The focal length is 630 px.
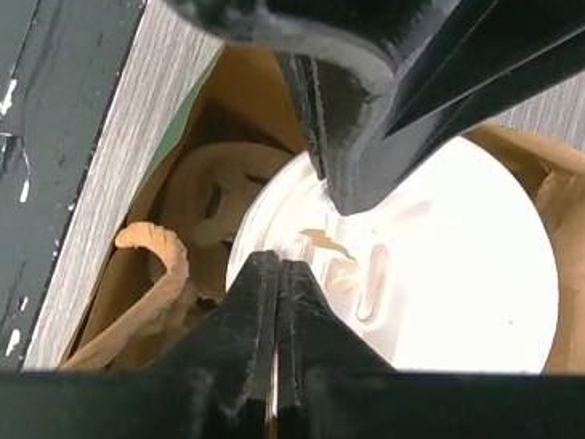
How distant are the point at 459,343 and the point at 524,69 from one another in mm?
74

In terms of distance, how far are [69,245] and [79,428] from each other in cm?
38.6

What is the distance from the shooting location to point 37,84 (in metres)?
0.381

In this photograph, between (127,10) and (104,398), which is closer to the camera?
(104,398)

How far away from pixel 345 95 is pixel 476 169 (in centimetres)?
7.9

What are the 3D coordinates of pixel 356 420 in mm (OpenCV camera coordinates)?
(3, 11, 34)

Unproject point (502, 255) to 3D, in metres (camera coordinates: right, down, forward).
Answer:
(0.054, 0.009, 0.161)

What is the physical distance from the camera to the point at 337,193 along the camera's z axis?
132 mm

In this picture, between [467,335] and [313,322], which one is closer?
[313,322]

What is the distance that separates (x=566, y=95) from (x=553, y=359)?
1.072 ft

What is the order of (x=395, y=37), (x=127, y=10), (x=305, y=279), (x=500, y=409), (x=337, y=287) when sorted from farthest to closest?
(x=127, y=10), (x=337, y=287), (x=305, y=279), (x=395, y=37), (x=500, y=409)

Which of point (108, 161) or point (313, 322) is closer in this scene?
point (313, 322)

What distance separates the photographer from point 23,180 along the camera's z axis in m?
0.386

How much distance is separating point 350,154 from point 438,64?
21 millimetres

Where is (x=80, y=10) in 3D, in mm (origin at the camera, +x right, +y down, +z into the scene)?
(-132, -130, 382)

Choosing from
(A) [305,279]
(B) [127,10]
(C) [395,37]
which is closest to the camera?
(C) [395,37]

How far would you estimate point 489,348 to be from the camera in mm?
163

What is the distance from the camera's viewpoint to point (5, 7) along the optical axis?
1.217 ft

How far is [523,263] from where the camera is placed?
0.162 m

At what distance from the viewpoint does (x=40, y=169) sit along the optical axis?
0.387 meters

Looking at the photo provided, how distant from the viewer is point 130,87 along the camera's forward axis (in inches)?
15.46

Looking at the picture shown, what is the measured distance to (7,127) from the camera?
380 millimetres
